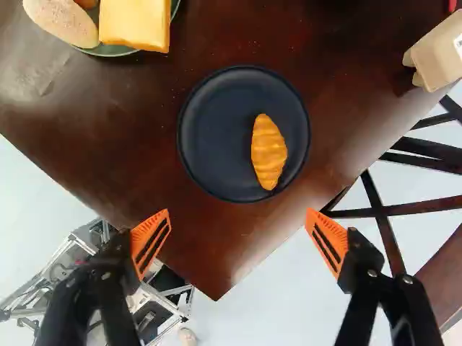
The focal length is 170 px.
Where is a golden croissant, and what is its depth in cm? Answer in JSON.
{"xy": [269, 153], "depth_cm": 31.0}
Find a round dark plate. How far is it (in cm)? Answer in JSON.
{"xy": [212, 155], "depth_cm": 34.8}
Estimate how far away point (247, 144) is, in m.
0.346
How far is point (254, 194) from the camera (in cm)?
36.3
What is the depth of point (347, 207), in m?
1.180
